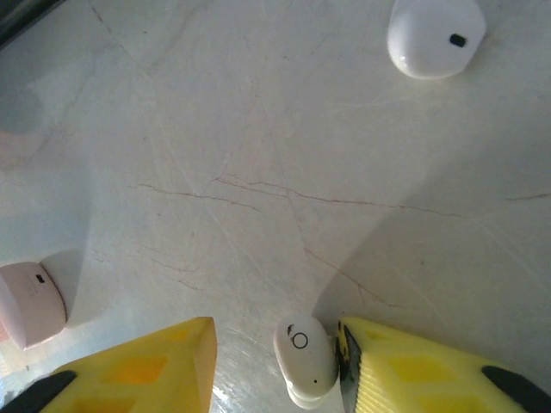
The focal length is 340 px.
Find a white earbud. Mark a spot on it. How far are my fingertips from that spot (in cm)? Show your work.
Where the fingertips would meet: pixel (276, 335), depth ≈ 9.3 cm
White earbud: pixel (305, 354), depth ≈ 8.9 cm
Ahead = object depth − fingertip depth = 8.9 − 9.3 = -0.4 cm
Right of the fingertips ≈ 0.7 cm
Down from the fingertips ≈ 0.4 cm
Total distance = √(ahead² + right² + down²) = √((-0.4)² + 0.7² + 0.4²) = 0.9 cm
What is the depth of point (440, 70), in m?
0.064
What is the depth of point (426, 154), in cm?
7.3
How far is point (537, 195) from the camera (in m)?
0.063
